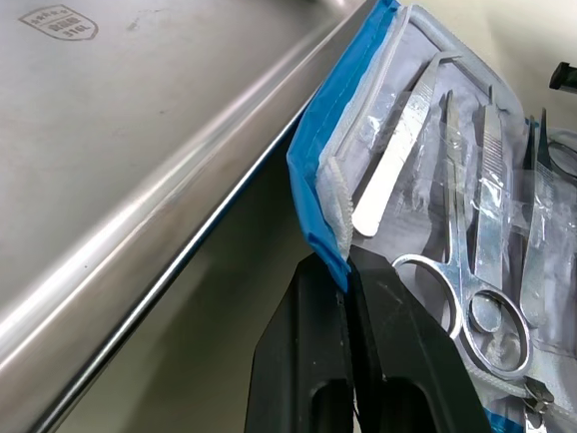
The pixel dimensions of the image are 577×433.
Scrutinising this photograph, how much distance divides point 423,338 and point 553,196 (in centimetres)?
11.6

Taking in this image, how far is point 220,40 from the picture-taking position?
18.1 cm

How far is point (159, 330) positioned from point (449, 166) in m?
0.102

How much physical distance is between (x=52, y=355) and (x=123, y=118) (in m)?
0.093

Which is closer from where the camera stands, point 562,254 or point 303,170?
point 303,170

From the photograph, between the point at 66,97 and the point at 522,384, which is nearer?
the point at 522,384

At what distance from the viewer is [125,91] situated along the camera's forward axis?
0.148 m

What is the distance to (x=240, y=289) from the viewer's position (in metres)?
0.104

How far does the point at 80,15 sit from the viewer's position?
170 mm

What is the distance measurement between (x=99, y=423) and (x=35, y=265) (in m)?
0.041

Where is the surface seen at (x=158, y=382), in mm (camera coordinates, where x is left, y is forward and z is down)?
(29, 87, 37)

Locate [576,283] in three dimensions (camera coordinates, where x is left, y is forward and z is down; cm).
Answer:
(-9.2, 12.1, 2.2)

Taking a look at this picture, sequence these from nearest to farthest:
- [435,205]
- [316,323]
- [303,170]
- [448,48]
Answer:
[316,323], [303,170], [435,205], [448,48]

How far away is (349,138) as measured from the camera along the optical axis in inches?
4.20

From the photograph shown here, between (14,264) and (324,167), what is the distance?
78 millimetres

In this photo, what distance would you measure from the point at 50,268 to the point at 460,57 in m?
0.174

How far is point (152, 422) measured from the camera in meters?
0.083

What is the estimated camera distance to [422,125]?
0.441ft

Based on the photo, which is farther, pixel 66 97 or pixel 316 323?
pixel 66 97

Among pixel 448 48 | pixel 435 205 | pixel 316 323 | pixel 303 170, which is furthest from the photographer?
pixel 448 48

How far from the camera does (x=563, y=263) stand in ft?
0.409

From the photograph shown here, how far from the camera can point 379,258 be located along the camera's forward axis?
0.082 meters

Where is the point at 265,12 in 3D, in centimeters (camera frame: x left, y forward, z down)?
(1.2, 20.6, -10.7)
